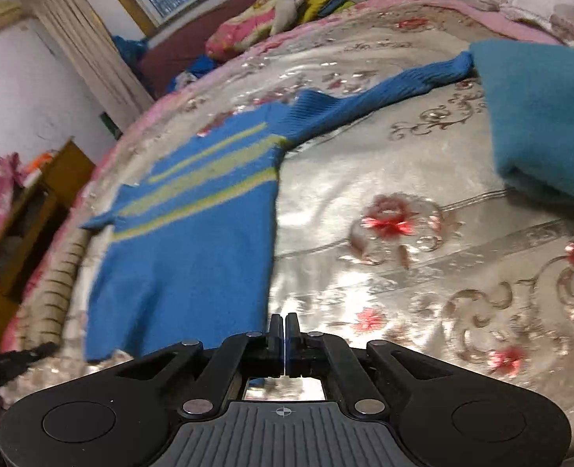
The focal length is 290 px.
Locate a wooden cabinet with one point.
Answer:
[21,237]

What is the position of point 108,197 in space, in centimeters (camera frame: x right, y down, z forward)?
(-49.2, -10.5, 70.2)

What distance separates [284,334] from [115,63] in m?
2.679

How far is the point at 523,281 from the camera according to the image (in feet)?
0.506

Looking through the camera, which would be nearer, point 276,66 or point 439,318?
point 439,318

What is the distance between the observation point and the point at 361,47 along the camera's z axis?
56.4 centimetres

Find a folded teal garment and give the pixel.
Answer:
(543, 116)

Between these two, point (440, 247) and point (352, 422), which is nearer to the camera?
point (352, 422)

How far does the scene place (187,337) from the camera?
0.843 ft

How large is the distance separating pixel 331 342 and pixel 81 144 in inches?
104.42

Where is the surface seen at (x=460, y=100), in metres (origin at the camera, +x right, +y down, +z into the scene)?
(0.211, -0.166, 0.288)

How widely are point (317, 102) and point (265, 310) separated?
295mm

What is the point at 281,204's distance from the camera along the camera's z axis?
12.41 inches

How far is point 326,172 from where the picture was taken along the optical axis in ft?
1.018

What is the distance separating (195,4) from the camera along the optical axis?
173.1cm

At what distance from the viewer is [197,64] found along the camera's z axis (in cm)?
179.0

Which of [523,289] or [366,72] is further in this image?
[366,72]

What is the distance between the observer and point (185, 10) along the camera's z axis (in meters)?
1.766

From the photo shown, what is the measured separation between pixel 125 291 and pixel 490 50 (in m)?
0.576
